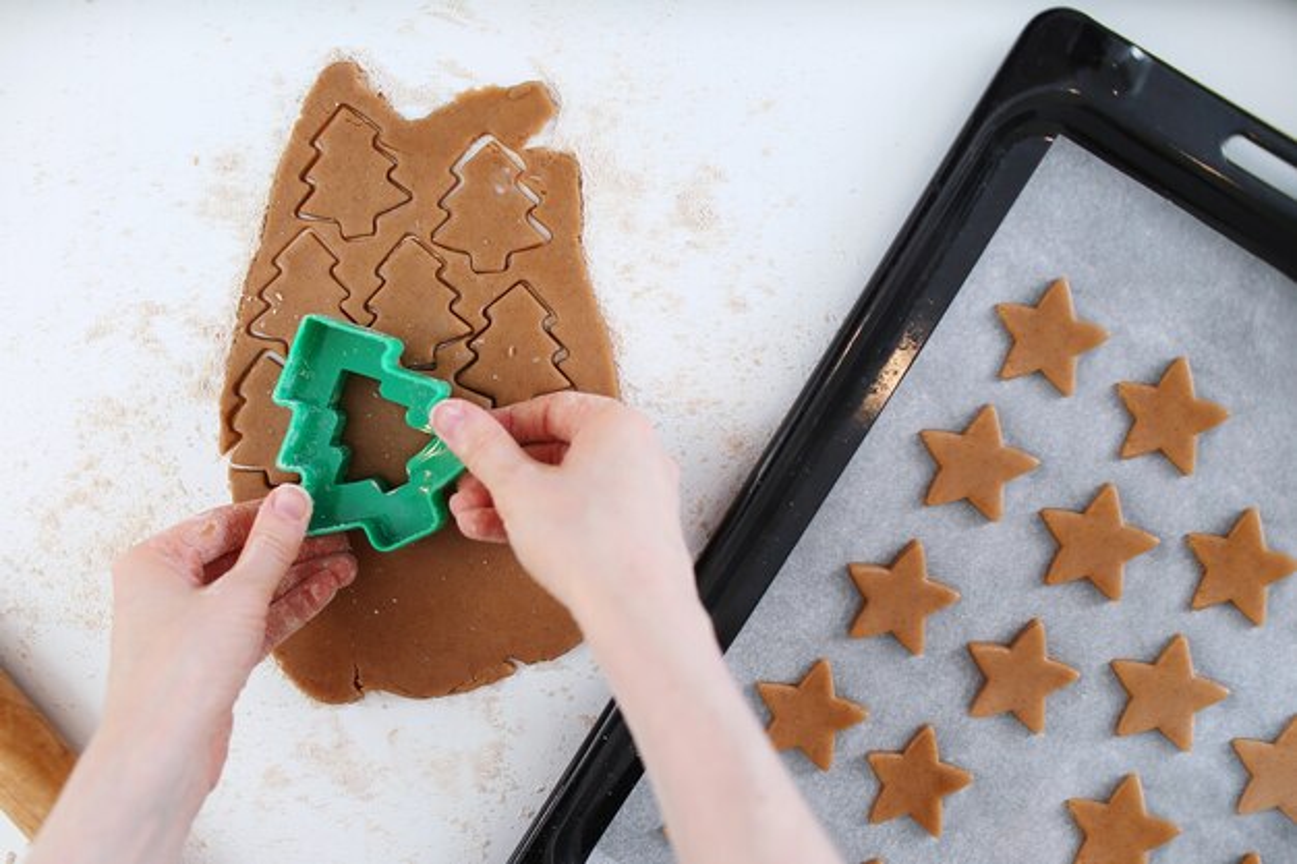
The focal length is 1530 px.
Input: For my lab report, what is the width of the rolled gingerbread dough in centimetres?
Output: Around 19.7 centimeters
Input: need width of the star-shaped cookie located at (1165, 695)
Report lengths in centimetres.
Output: Around 5.2 centimeters
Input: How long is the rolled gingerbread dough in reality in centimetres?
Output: Around 29.7 centimeters
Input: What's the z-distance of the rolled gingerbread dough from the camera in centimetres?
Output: Around 79.3 centimeters
